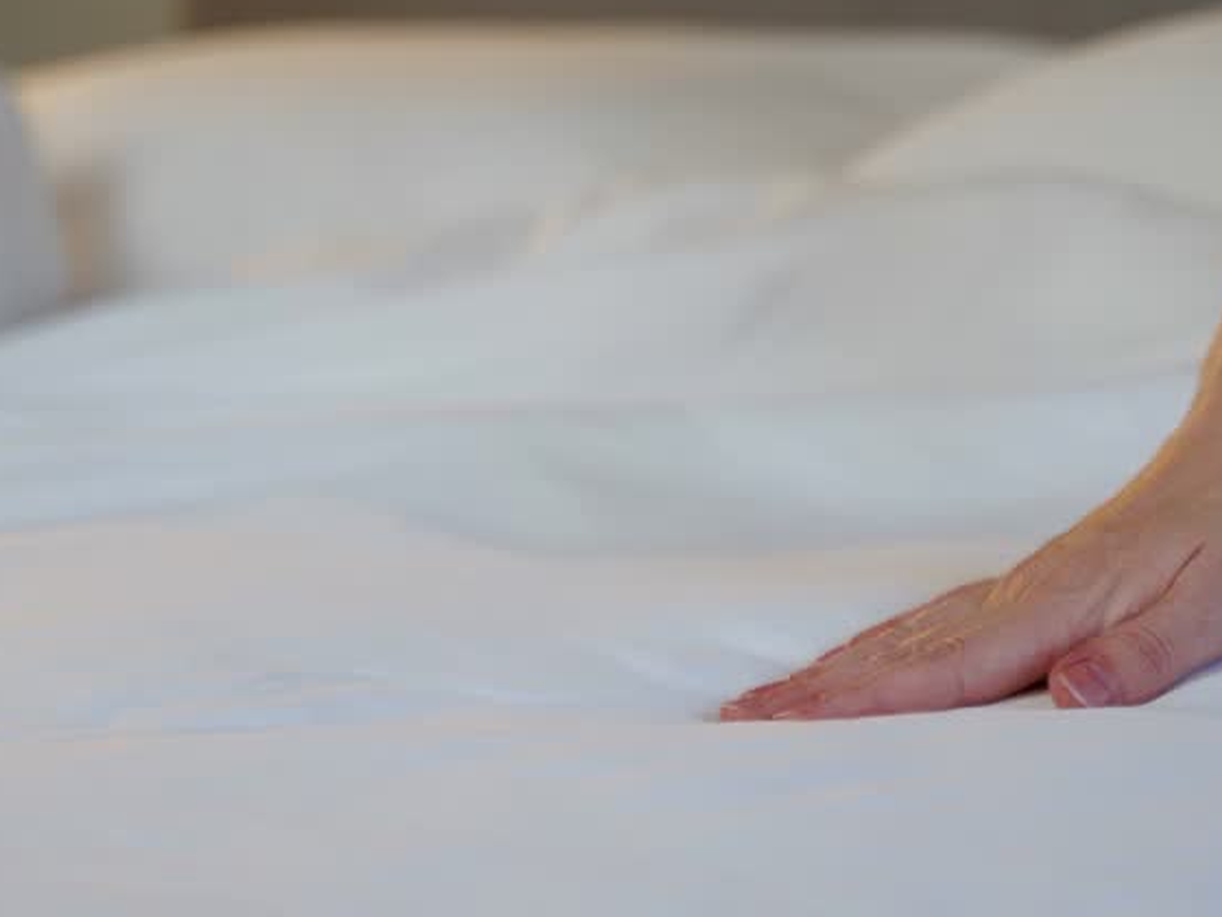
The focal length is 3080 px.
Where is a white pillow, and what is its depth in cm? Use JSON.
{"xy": [435, 132], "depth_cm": 164.8}
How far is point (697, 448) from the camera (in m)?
0.966
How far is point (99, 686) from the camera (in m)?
0.746
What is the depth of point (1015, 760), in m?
0.662
